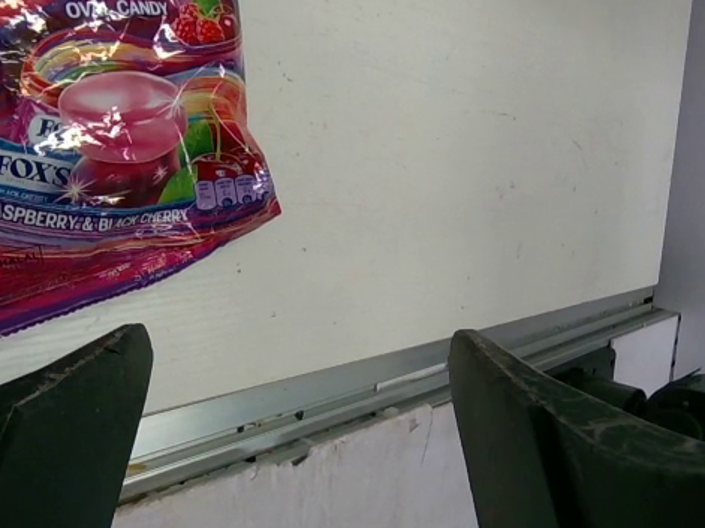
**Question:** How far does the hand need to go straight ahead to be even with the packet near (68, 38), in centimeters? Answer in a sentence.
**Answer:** In the gripper's forward direction, the gap from the tips to the packet near (68, 38) measures 9.5 cm.

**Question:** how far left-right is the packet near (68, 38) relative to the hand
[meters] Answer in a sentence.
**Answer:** The off-center distance of the packet near (68, 38) from the gripper centerline is 0.076 m left.

